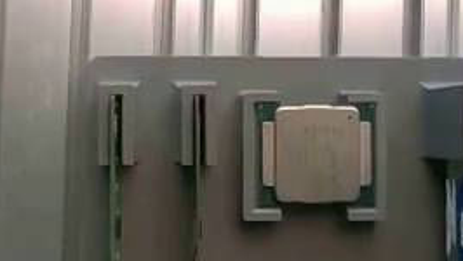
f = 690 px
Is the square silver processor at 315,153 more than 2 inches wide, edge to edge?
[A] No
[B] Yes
A
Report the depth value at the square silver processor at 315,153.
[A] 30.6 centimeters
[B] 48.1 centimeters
A
